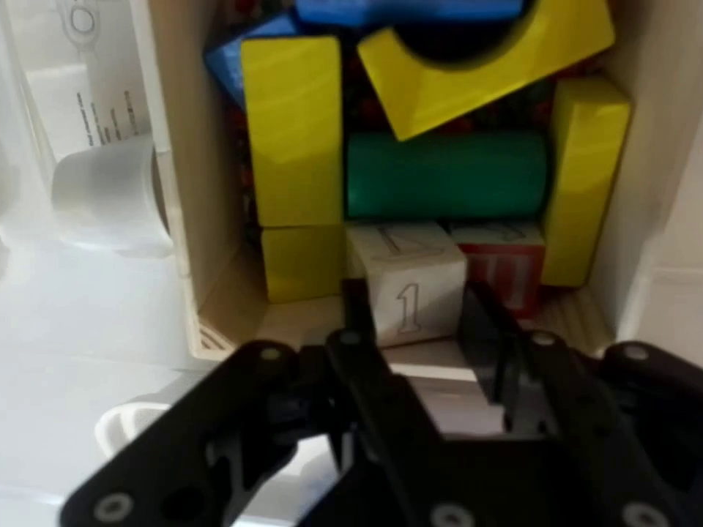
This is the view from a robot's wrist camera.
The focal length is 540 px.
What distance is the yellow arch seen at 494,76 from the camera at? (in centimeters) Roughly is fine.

15

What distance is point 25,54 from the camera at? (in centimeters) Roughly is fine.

19

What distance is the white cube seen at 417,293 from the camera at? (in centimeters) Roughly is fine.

16

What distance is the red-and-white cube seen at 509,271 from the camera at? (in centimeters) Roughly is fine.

17

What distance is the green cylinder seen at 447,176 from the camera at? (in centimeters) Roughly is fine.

17

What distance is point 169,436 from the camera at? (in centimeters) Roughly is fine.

9

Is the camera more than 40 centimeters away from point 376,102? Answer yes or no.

no

